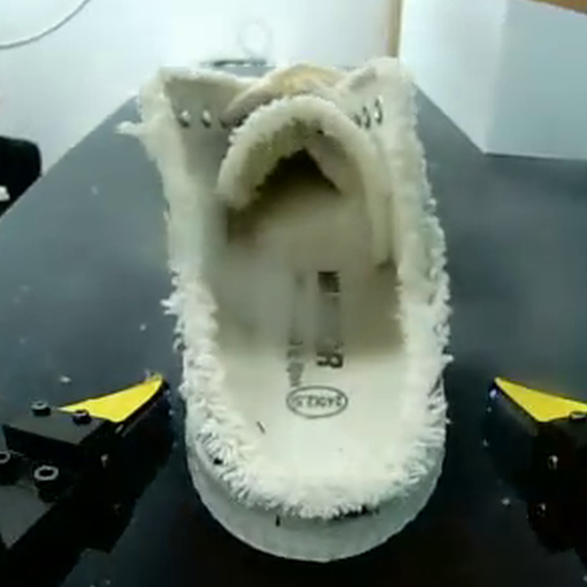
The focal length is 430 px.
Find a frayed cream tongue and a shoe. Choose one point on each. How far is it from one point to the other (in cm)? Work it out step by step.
Frayed cream tongue: at (307, 124), depth ≈ 13.6 cm
Shoe: at (307, 303), depth ≈ 14.7 cm
Difference across the image ≈ 6.0 cm
Depth difference = 14.7 - 13.6 = 1.1 cm
Total distance = √(difference across the image² + depth difference²) = √(6.0² + 1.1²) = 6.1 cm
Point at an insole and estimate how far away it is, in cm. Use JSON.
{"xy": [313, 345], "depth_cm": 13.5}
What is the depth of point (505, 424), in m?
0.088
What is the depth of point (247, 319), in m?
0.136
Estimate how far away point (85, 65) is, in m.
1.350
